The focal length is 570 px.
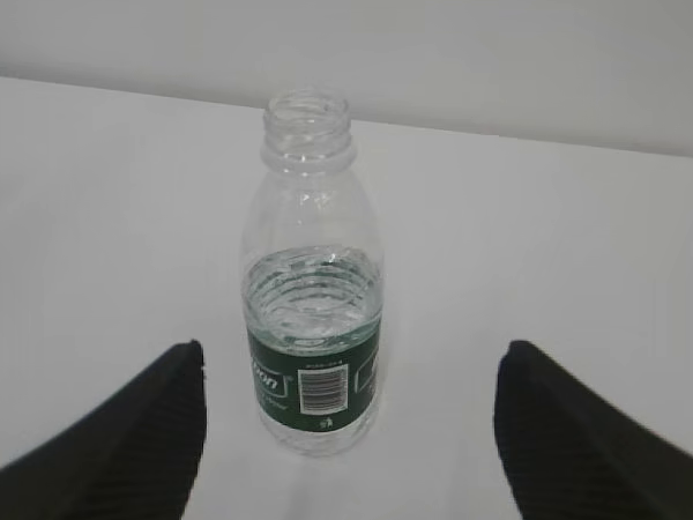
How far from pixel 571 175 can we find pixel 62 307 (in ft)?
1.323

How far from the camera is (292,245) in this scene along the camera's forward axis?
0.215 meters

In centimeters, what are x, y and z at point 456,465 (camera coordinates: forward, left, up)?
(28.0, -5.4, -10.0)

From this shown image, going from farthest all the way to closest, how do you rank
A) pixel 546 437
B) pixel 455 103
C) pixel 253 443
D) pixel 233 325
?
pixel 455 103, pixel 233 325, pixel 253 443, pixel 546 437

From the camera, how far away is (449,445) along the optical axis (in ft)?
0.945

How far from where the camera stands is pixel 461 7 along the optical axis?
485 mm

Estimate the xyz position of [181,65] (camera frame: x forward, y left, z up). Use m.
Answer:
(0.589, 0.171, 0.203)

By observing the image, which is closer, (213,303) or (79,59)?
(213,303)

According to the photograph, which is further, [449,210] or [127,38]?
[127,38]

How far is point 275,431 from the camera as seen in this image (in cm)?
27.5

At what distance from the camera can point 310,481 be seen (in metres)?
0.274

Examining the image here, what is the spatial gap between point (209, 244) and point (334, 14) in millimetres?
253

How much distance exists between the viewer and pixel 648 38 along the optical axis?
18.37 inches

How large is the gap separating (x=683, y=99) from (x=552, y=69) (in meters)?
0.115

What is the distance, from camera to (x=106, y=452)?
0.255ft

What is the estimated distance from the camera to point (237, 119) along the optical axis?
1.847 ft
